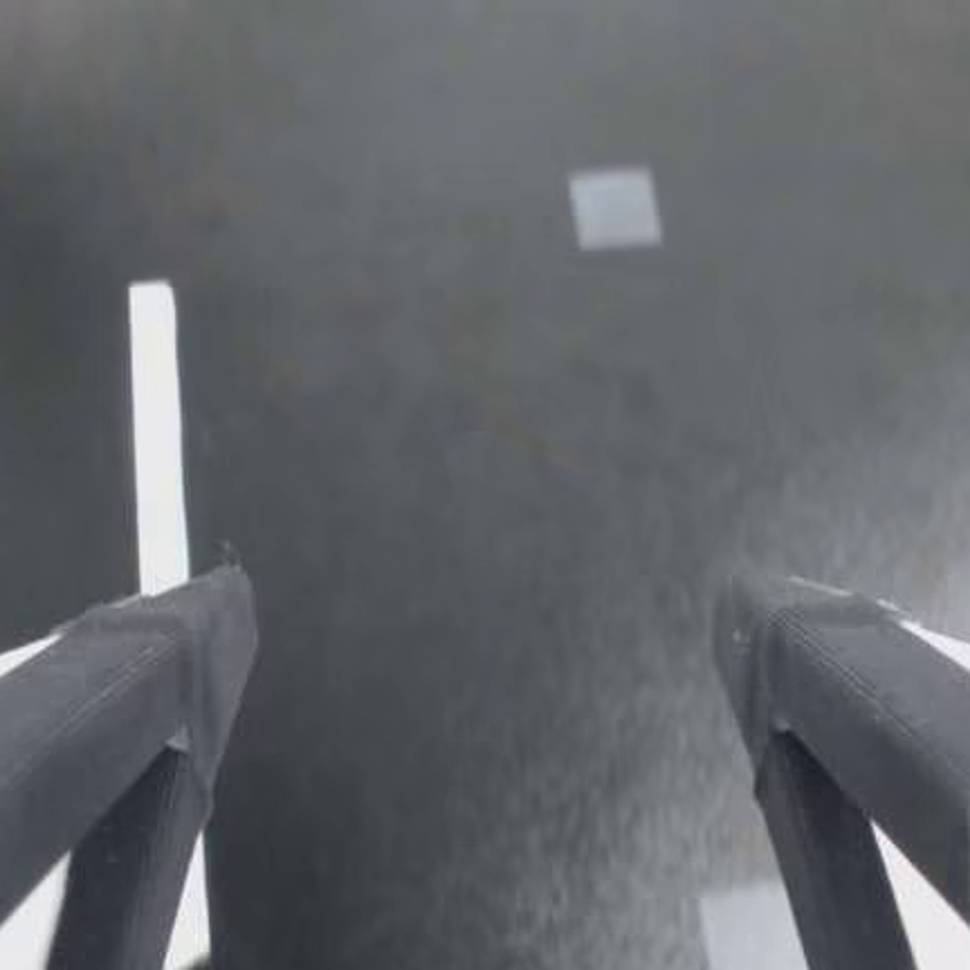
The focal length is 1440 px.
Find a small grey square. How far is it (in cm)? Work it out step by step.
Pixel: (616, 207)
Edges: (573, 212), (656, 206)
Size in pixels = sqrt((656 - 573)**2 + (212 - 206)**2) = 83 px
True size ~ 1.9 cm
Distance = focal length * true size / size in pixels = 1440 * 1.9 / 83 = 33.0 cm
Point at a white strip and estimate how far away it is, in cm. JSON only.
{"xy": [162, 533], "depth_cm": 29.4}
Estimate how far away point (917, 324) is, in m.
0.312
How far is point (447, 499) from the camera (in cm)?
29.8
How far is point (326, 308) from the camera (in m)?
0.312
